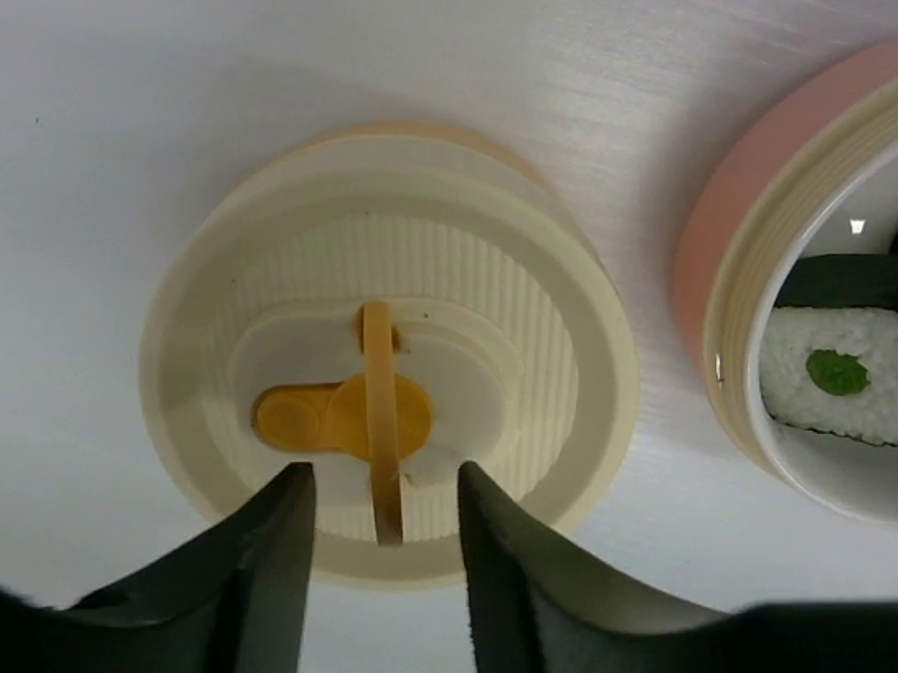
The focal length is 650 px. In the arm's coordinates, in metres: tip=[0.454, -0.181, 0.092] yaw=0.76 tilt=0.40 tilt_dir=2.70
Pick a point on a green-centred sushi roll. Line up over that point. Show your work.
Green-centred sushi roll: pixel (829, 358)
Spot straight below the gripper: (382, 479)
Gap right in the image ≈ 0.103 m
Gap up in the image ≈ 0.020 m
Image right, in the arm's axes = (cos(yaw), sin(yaw)) = (cos(0.76), sin(0.76)) = (0.725, 0.689)
Image up, in the arm's axes = (-sin(yaw), cos(yaw)) = (-0.689, 0.725)
Move = gap right * image right + gap up * image up = 0.103 * (0.725, 0.689) + 0.020 * (-0.689, 0.725) = (0.061, 0.085) m
New position = tip + move = (0.454, -0.181) + (0.061, 0.085) = (0.515, -0.096) m
Length of the move = sqrt(0.061^2 + 0.085^2) = 0.105 m
Lined up before the move (within 0.02 m)? 0.105 >= 0.02, so no
